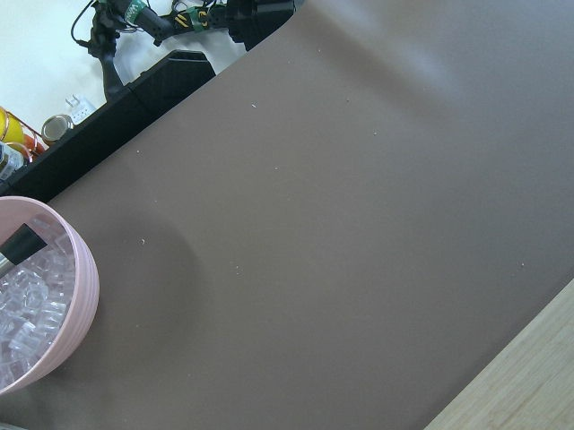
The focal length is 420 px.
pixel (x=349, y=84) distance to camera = 52.5 cm
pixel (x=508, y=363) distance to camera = 38.0 cm
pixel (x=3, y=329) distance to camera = 45.4 cm
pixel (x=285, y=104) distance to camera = 53.0 cm
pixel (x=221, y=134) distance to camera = 53.0 cm
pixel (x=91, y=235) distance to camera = 51.2 cm
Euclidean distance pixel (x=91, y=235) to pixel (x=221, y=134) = 20.2 cm
